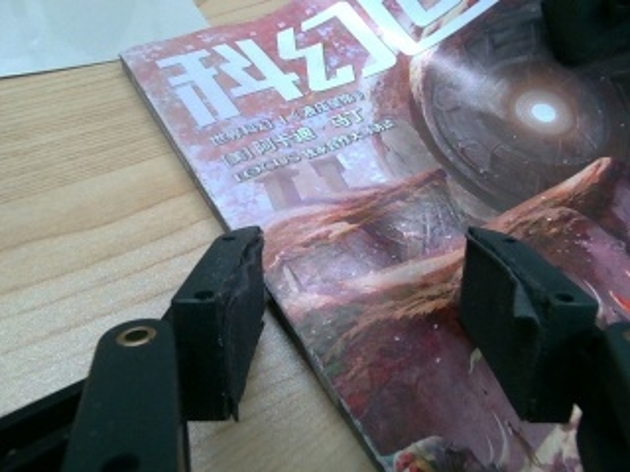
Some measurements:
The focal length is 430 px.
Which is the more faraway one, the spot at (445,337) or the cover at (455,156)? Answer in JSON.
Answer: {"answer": "cover at (455,156)"}
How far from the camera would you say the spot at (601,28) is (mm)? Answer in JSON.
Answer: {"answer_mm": 147}
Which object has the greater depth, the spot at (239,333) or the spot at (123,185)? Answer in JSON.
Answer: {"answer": "spot at (123,185)"}
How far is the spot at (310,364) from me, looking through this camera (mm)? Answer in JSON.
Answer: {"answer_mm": 102}
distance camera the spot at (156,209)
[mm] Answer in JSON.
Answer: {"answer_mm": 126}
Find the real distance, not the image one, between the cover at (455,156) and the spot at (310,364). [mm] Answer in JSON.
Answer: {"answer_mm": 84}
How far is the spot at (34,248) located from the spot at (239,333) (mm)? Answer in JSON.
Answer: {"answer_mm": 72}
